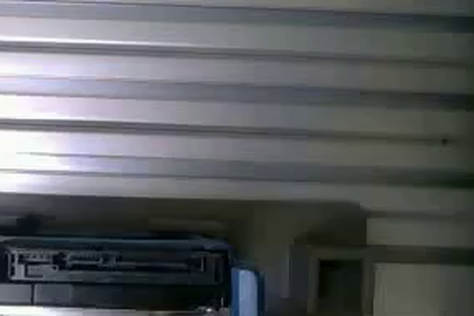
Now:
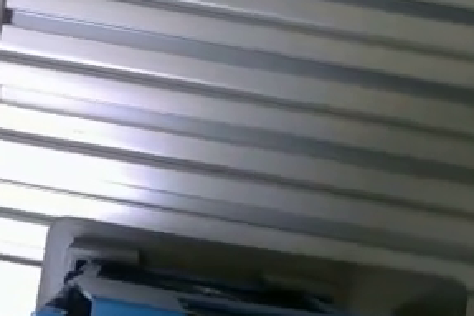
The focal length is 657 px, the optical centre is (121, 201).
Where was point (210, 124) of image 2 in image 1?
[89, 82]
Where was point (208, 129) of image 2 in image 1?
[88, 87]
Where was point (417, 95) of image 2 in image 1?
[291, 25]
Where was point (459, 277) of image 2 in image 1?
[358, 200]
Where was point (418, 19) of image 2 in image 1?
out of view
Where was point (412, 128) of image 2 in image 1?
[290, 58]
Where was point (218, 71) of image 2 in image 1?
[91, 28]
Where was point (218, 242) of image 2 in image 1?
[113, 197]
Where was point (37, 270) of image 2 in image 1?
out of view
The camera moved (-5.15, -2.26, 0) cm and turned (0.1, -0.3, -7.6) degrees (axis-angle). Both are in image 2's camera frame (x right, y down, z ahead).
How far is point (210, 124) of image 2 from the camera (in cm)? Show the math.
In image 1: (89, 82)
Lens distortion: small
With the camera's turn undone = (89, 82) rotated by (-0.1, 0.3, 7.6) degrees = (108, 80)
Disparity in x = 108 - 210 = -102 px
Pixels from centre = 108 - 121 = -13 px
Depth = (focal length * move right - pixels from centre * move ahead) / disparity = (657 * (-5.15) - (-13) * 0) / (-102) = (-3383.55 - 0) / (-102) = -3383.55 / (-102) = 33.2 cm
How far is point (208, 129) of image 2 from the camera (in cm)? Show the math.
In image 1: (88, 87)
Lens distortion: small
With the camera's turn undone = (88, 87) rotated by (-0.1, 0.3, 7.6) degrees = (107, 85)
Disparity in x = 107 - 208 = -101 px
Pixels from centre = 107 - 121 = -14 px
Depth = (focal length * move right - pixels from centre * move ahead) / disparity = (657 * (-5.15) - (-14) * 0) / (-101) = (-3383.55 - 0) / (-101) = -3383.55 / (-101) = 33.5 cm
